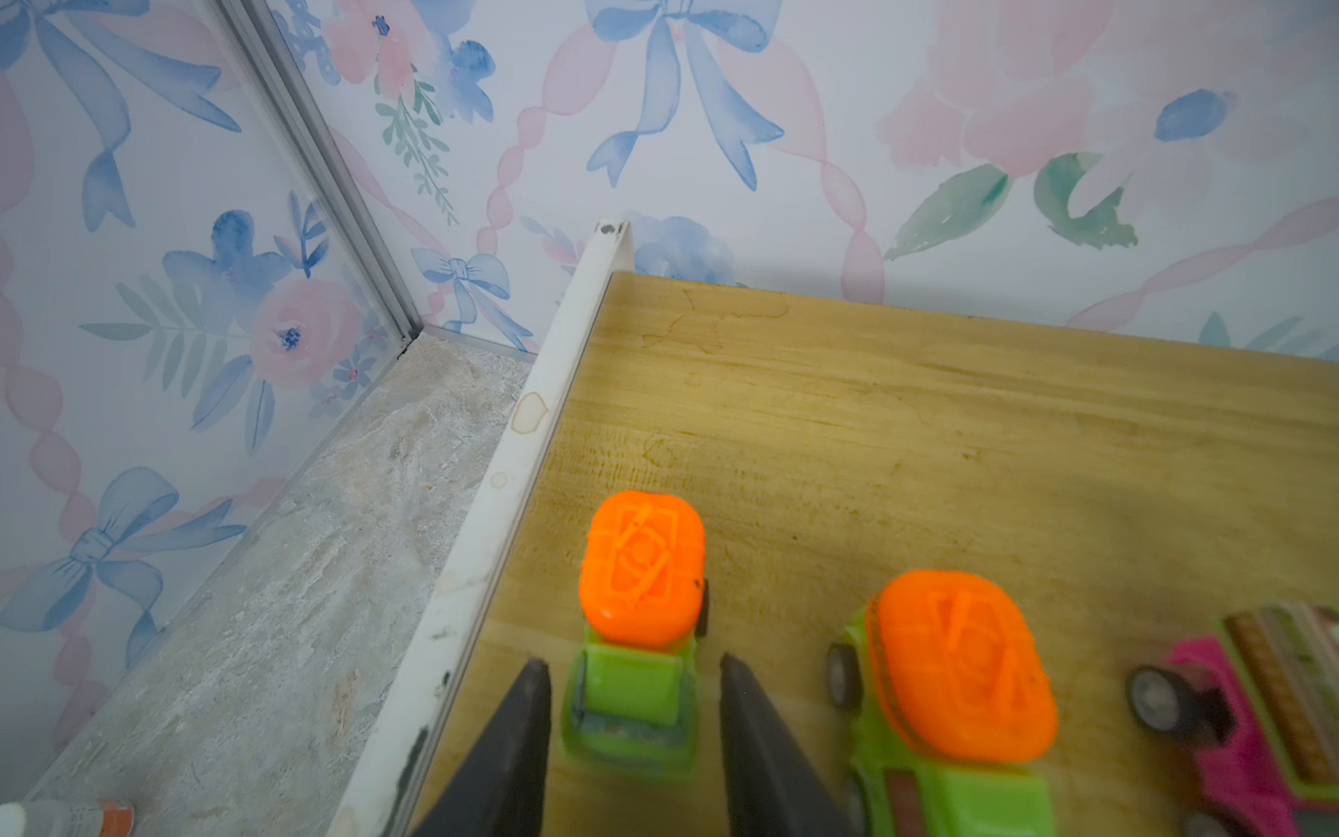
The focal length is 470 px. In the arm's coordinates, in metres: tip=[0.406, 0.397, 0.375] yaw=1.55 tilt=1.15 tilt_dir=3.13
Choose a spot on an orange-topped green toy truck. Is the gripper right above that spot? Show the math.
Orange-topped green toy truck: at (936, 675)
Where the gripper would land: (628, 685)
Gap right in the picture ≈ 0.054 m
Gap up in the picture ≈ -0.002 m
Picture right, in the arm's axes = (cos(yaw), sin(yaw)) = (cos(1.55), sin(1.55)) = (0.021, 1.000)
Picture up, in the arm's axes = (-sin(yaw), cos(yaw)) = (-1.000, 0.021)
Move = gap right · picture right + gap up · picture up = 0.054 · (0.021, 1.000) + (-0.002) · (-1.000, 0.021) = (0.003, 0.054) m
Target = tip + move = (0.406, 0.397) + (0.003, 0.054) = (0.409, 0.451) m
Length of the move = √(0.003² + 0.054²) = 0.054 m
Lined up (within 0.02 m)? 0.054 ≥ 0.02, so no
